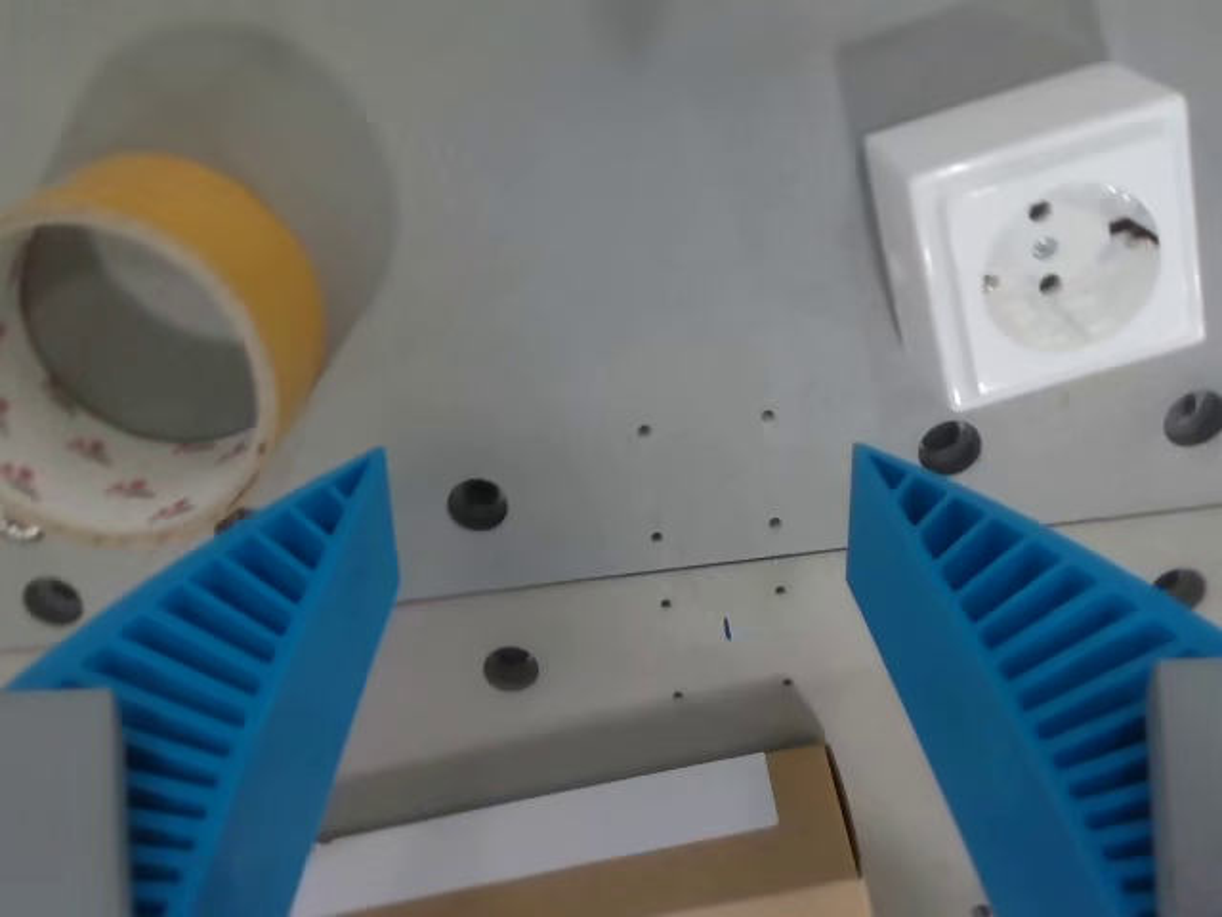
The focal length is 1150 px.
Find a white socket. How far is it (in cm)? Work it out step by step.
Pixel: (1037, 218)
Edges: (1008, 91), (1086, 375)
Span in the image = √((1086 − 1008)² + (375 − 91)²) = 295 px
Physical span ≈ 7.3 cm
Distance = focal length × physical span ÷ span in the image = 1150 × 7.3 ÷ 295 = 28.5 cm
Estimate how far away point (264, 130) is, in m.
0.295
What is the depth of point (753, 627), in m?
0.368
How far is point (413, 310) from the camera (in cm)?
31.8
